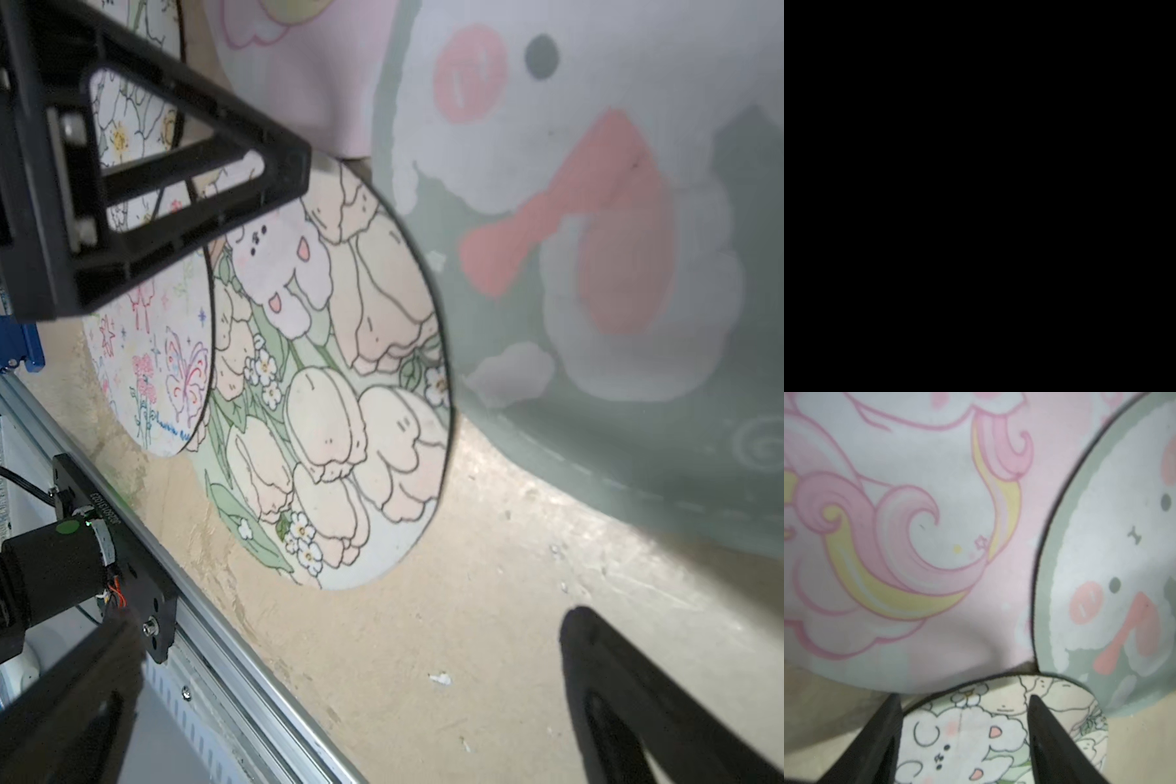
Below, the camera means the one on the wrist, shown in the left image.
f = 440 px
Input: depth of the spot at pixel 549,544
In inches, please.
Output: 5.4
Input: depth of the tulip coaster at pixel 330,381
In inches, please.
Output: 7.0
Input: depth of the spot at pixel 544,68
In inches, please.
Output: 4.6
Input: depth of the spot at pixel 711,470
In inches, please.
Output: 4.4
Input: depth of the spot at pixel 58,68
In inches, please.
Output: 3.6
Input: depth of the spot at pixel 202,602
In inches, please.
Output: 10.8
